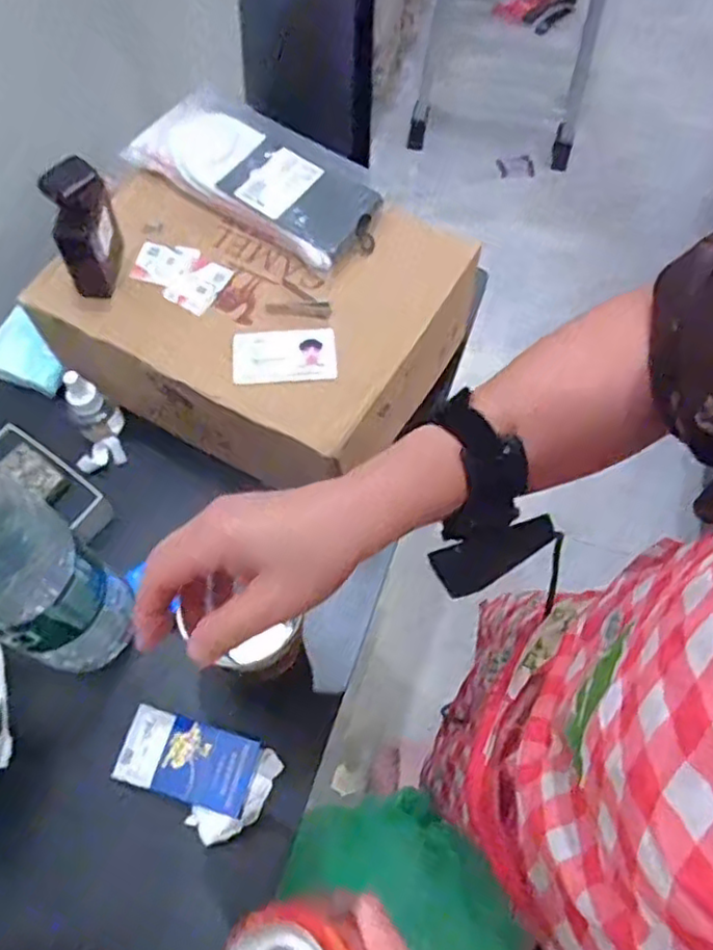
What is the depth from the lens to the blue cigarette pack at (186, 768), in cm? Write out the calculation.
Opposite edges: (123, 742), (251, 785)
Actual span across the line of sight ≈ 10.1 cm
Apparent span = √((251 - 123)² + (785 - 742)²) = 135 px
Focal length ≈ 700 px
Distance from the camera = focal length · actual span / apparent span = 700 · 10.1 / 135 = 52.4 cm
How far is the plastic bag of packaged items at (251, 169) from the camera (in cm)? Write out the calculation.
Opposite edges: (153, 122), (362, 240)
Actual span across the line of sight ≈ 20.5 cm
Apparent span = √((362 - 153)² + (240 - 122)²) = 240 px
Distance from the camera = focal length · actual span / apparent span = 700 · 20.5 / 240 = 59.8 cm
